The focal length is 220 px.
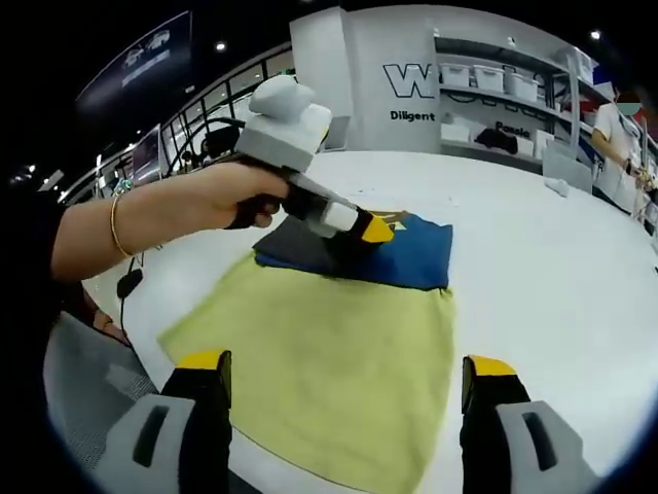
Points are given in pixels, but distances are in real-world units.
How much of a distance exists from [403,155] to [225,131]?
2.54 metres

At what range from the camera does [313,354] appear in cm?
20.7

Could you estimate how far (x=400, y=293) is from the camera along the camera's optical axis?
10.14 inches

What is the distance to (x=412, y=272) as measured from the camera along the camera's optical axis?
0.919 ft

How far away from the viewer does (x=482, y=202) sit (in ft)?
1.45

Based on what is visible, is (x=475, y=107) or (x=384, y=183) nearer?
(x=384, y=183)

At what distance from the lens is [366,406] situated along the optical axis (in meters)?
0.16

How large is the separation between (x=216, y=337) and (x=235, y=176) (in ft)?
0.67

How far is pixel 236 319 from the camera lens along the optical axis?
0.26 m

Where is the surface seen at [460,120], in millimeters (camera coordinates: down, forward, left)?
(-1341, 1585, -1179)

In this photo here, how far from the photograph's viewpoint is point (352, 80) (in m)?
1.84

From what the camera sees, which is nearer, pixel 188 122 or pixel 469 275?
pixel 469 275

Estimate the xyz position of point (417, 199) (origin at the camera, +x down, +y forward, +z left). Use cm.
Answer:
(-13.7, 47.7, -18.3)

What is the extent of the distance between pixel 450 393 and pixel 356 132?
9.300 feet

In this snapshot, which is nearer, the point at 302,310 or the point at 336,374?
the point at 336,374

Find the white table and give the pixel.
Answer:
(535, 257)

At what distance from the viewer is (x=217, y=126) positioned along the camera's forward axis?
3.49 metres

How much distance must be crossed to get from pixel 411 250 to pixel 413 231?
0.06m
